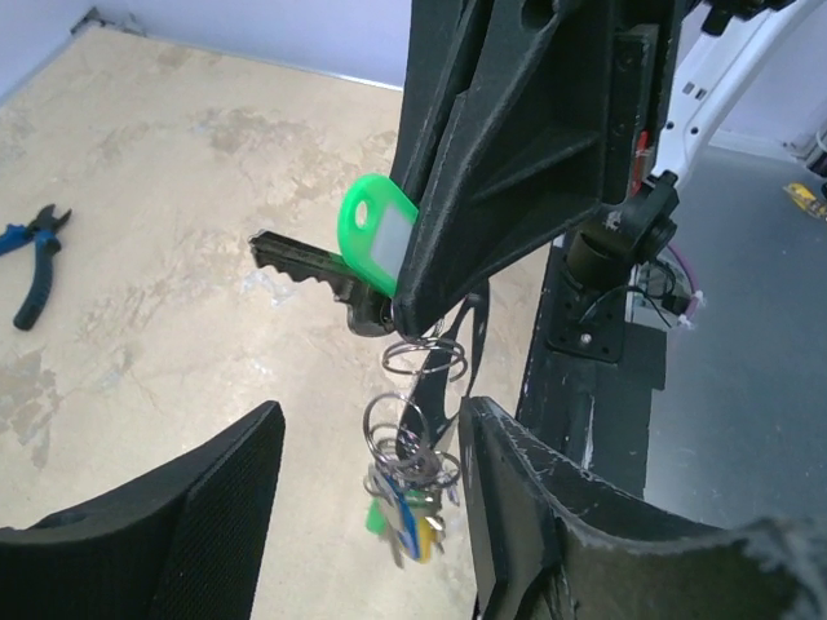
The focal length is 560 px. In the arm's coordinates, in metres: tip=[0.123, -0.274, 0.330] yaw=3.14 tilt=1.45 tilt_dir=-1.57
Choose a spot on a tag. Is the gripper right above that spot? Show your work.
Tag: at (375, 230)
Spot straight below the gripper: (388, 593)
Offset right in the image ~ -0.001 m
Offset up in the image ~ 0.022 m
Image right, in the arm's axes = (cos(yaw), sin(yaw)) = (cos(3.14), sin(3.14)) = (-1.000, 0.002)
Image up, in the arm's axes = (-sin(yaw), cos(yaw)) = (-0.002, -1.000)
Move = offset right * image right + offset up * image up = -0.001 * (-1.000, 0.002) + 0.022 * (-0.002, -1.000) = (0.001, -0.022) m
New position = tip + move = (0.123, -0.274) + (0.001, -0.022) = (0.124, -0.296) m
Distance to move = sqrt(0.001**2 + (-0.022)**2) = 0.022 m
Lined up (within 0.02 m)? 0.022 >= 0.02, so no
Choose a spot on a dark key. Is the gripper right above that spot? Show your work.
Dark key: at (297, 264)
Spot straight below the gripper: (388, 593)
Offset right in the image ~ -0.016 m
Offset up in the image ~ 0.009 m
Image right, in the arm's axes = (cos(yaw), sin(yaw)) = (cos(3.14), sin(3.14)) = (-1.000, 0.002)
Image up, in the arm's axes = (-sin(yaw), cos(yaw)) = (-0.002, -1.000)
Move = offset right * image right + offset up * image up = -0.016 * (-1.000, 0.002) + 0.009 * (-0.002, -1.000) = (0.016, -0.009) m
New position = tip + move = (0.123, -0.274) + (0.016, -0.009) = (0.139, -0.283) m
Distance to move = sqrt(0.016**2 + (-0.009)**2) = 0.018 m
Lined up (within 0.02 m)? 0.018 < 0.02, so yes
